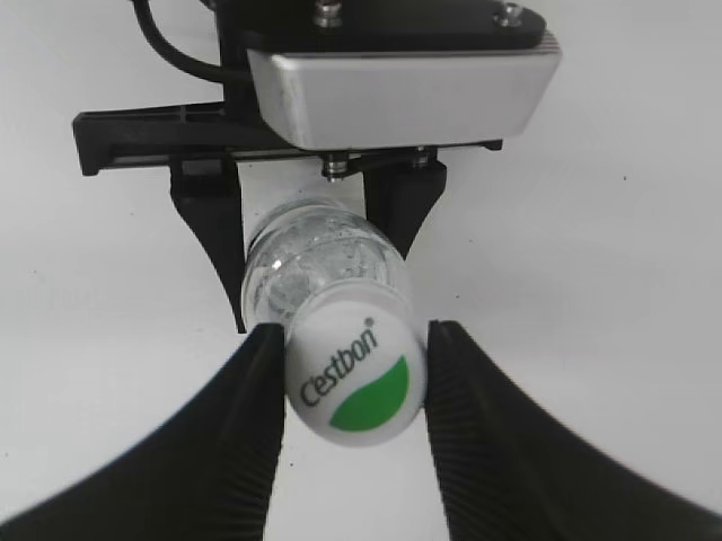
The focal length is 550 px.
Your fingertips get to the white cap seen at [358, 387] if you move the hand 0.0 cm left, 0.0 cm down and 0.7 cm back.
